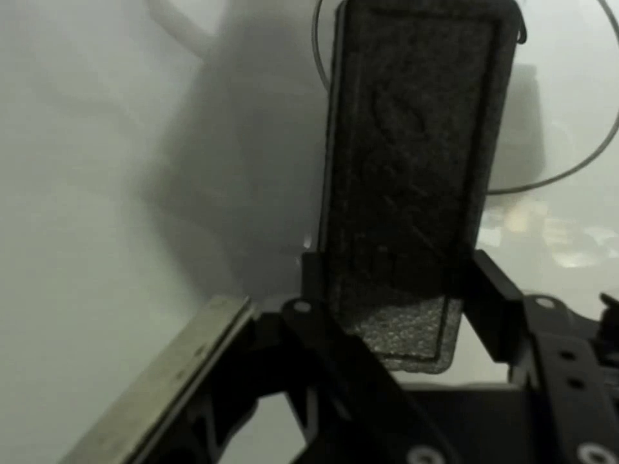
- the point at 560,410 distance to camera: 7.9 centimeters
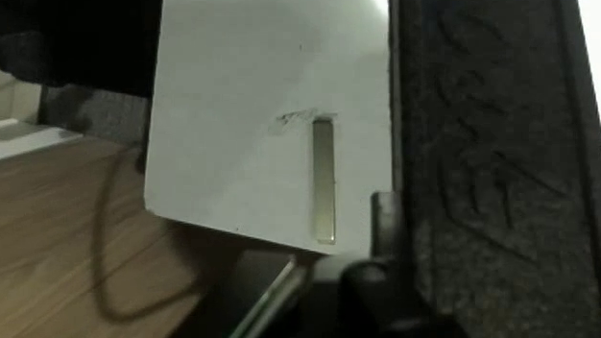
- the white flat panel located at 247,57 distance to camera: 35.4 centimeters
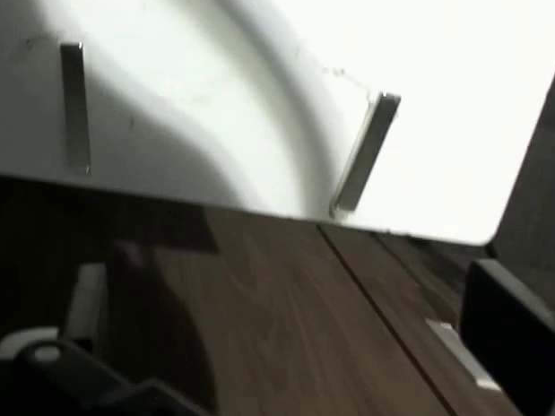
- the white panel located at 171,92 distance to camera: 30.0 centimeters
